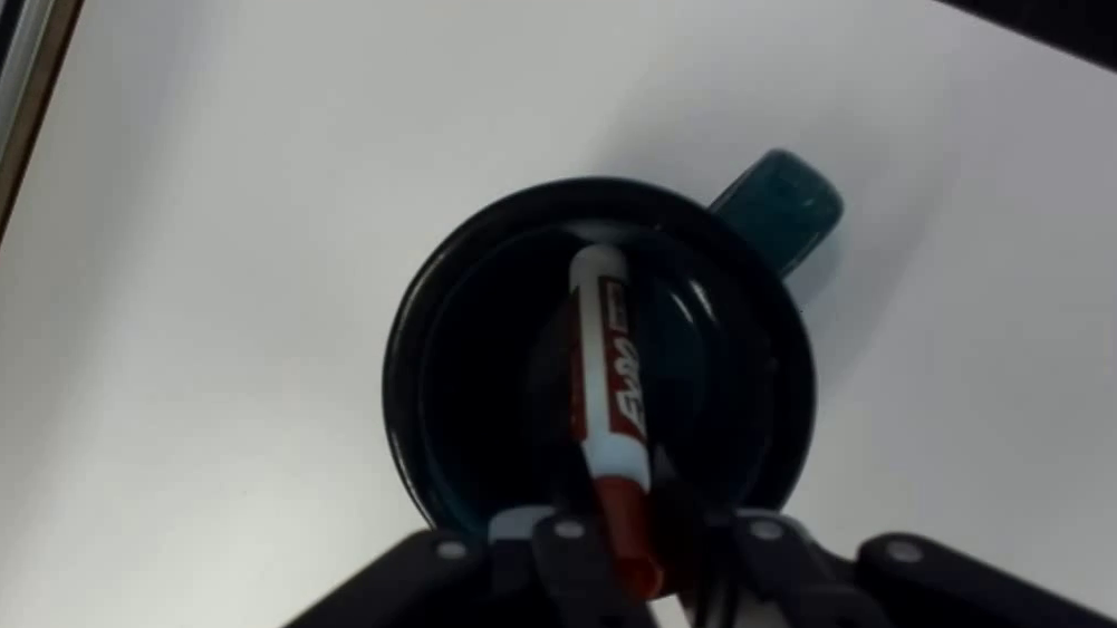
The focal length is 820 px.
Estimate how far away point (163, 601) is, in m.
0.32
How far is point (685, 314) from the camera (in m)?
0.21
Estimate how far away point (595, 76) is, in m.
0.28
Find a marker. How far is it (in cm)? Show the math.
Position in the image: (607, 397)
Endpoints: (570, 427), (644, 419)
Apparent size = √((644 - 570)² + (427 - 419)²) = 74 px
Physical size ≈ 1.5 cm
Distance = focal length · physical size / apparent size = 820 · 1.5 / 74 = 16.6 cm
